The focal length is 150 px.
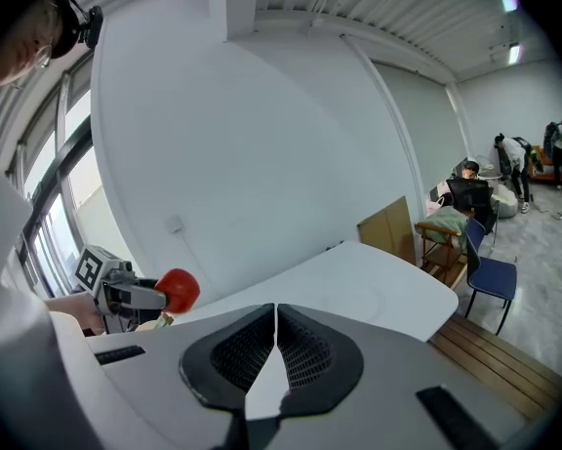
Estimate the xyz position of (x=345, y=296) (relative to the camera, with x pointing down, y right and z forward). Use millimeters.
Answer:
(229, 211, 428)

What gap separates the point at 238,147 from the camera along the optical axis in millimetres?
755

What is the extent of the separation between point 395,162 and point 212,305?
5.549 feet

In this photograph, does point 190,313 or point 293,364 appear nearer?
point 293,364

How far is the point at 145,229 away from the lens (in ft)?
2.250

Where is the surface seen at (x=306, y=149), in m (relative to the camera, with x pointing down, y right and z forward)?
(-0.456, 0.157, 0.840)

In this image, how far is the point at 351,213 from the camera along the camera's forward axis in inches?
37.67

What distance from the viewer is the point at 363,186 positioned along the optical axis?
959mm

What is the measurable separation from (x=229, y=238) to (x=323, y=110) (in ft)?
3.330

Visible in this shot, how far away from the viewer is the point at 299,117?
80.7 centimetres

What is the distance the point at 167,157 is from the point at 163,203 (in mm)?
262

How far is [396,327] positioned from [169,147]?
120.8 cm

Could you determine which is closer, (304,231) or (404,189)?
(304,231)

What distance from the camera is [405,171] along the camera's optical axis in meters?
1.056

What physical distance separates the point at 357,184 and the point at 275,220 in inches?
24.61

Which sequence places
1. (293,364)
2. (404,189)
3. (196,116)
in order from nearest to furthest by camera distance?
1. (293,364)
2. (196,116)
3. (404,189)

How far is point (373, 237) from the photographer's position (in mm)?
1008

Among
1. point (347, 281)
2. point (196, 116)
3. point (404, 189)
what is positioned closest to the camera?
point (347, 281)

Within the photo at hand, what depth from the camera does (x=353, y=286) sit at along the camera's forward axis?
0.453m

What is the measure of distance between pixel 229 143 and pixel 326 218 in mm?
720

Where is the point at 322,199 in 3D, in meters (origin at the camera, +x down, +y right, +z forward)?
(-0.158, 0.257, 0.895)

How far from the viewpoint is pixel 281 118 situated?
2.575 ft

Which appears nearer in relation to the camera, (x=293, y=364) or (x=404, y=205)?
(x=293, y=364)
